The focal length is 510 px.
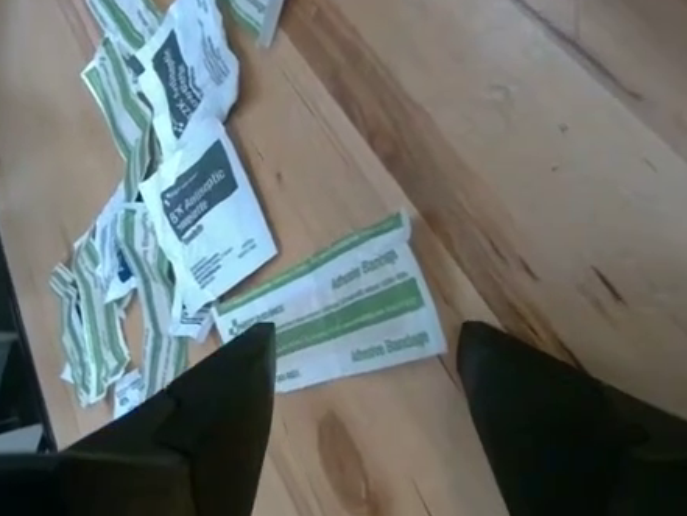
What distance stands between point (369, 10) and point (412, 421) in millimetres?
97

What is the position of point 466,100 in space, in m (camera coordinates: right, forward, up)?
(0.025, 0.103, 0.032)

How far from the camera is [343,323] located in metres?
0.13

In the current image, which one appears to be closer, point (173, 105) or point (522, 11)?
point (522, 11)

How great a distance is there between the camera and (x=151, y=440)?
0.191ft

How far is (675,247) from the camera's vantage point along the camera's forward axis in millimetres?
82

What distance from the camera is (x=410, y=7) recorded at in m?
0.11

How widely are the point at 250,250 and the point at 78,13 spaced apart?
163mm

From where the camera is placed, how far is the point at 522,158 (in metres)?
0.10

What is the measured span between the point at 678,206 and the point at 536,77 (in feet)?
0.11

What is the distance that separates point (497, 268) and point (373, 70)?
0.05 meters

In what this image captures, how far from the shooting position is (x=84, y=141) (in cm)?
23.5

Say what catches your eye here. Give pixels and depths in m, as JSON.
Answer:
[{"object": "green-and-white strip", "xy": [335, 304], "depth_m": 0.133}]

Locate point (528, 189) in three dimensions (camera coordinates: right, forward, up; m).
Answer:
(0.035, 0.097, 0.013)

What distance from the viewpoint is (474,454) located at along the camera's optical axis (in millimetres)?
110

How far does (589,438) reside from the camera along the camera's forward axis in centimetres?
6.4

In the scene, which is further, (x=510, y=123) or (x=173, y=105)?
(x=173, y=105)

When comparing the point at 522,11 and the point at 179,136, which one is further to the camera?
the point at 179,136
